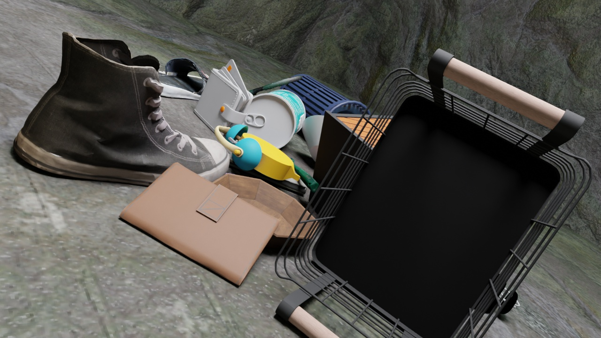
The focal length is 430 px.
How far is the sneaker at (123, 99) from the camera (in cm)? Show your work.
Opposite edges: (18, 131), (229, 163)
Real size across the line of sight ≈ 22.4 cm
Size in pixels = √((229 - 18)² + (163 - 131)²) = 213 px
Distance from the camera = focal length · real size / size in pixels = 430 · 22.4 / 213 = 45.2 cm
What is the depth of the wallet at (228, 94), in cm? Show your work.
Opposite edges: (236, 64), (193, 112)
Real size across the line of sight ≈ 11.0 cm
Size in pixels = √((236 - 193)² + (112 - 64)²) = 64 px
Distance from the camera = focal length · real size / size in pixels = 430 · 11.0 / 64 = 73.9 cm
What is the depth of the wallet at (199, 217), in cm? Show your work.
Opposite edges: (146, 188), (261, 253)
Real size across the line of sight ≈ 12.1 cm
Size in pixels = √((261 - 146)² + (253 - 188)²) = 132 px
Distance from the camera = focal length · real size / size in pixels = 430 · 12.1 / 132 = 39.4 cm
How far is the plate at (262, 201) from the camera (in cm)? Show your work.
Opposite edges: (227, 173), (285, 242)
Real size across the line of sight ≈ 10.1 cm
Size in pixels = √((285 - 227)² + (242 - 173)²) = 90 px
Distance from the camera = focal length · real size / size in pixels = 430 · 10.1 / 90 = 48.3 cm
